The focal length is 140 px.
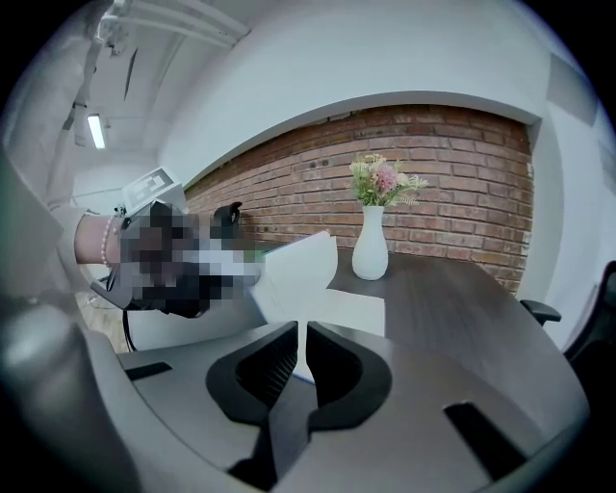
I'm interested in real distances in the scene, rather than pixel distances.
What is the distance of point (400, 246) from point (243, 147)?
112.6cm

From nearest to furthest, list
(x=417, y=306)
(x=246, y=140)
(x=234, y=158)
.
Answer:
(x=417, y=306)
(x=246, y=140)
(x=234, y=158)

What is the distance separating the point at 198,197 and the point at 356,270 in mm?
1931

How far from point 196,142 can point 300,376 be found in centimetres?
191.7

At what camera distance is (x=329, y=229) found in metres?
0.759

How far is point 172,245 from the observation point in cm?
10.6

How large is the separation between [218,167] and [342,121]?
1122 millimetres

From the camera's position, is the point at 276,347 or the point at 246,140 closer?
the point at 276,347

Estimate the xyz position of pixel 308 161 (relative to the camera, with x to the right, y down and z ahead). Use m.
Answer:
(0.013, -0.476, 0.729)

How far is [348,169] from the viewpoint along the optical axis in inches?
25.17

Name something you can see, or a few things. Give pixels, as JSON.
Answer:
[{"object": "brick wall", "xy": [452, 174]}]

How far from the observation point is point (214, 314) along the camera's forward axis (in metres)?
0.266

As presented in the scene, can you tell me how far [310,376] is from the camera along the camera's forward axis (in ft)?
0.480

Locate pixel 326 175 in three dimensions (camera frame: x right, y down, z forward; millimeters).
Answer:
(106, -373, 700)

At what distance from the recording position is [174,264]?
0.354 feet

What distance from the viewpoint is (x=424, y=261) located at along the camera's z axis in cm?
48.6

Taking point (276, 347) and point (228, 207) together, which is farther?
point (228, 207)

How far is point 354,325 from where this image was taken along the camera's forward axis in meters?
0.226
